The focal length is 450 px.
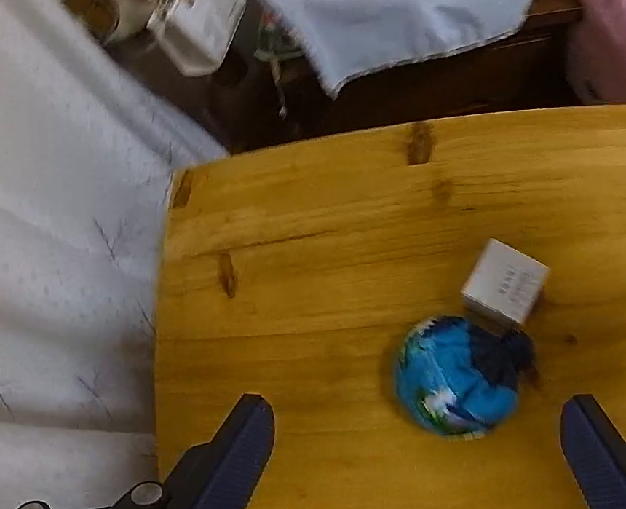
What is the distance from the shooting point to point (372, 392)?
0.26 meters

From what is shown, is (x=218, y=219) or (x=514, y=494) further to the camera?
(x=218, y=219)

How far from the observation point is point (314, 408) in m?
0.26

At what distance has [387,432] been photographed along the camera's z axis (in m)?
0.24

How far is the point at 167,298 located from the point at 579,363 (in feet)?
0.93

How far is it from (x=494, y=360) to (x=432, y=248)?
3.29 inches

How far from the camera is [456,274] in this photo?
0.891 ft

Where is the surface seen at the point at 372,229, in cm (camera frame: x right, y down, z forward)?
(3.9, -1.7, 29.6)

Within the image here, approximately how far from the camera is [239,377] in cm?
28.2

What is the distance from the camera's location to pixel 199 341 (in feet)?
0.98

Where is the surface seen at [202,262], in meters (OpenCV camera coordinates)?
(-0.081, 0.005, 0.321)

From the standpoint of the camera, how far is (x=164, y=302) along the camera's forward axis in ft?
1.04

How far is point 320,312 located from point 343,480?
0.11m

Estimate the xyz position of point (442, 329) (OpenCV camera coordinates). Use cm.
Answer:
(7.5, 4.4, 24.9)

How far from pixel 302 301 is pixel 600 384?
7.72 inches

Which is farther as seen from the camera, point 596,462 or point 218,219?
point 218,219

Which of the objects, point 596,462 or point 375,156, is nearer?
point 596,462

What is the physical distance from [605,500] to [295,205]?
10.78 inches

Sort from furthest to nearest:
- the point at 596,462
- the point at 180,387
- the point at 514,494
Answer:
1. the point at 180,387
2. the point at 514,494
3. the point at 596,462

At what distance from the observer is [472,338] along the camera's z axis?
243mm

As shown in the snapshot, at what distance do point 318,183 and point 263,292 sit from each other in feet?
0.29

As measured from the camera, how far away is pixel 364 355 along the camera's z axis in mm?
266

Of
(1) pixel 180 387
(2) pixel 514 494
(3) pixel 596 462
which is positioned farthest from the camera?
(1) pixel 180 387
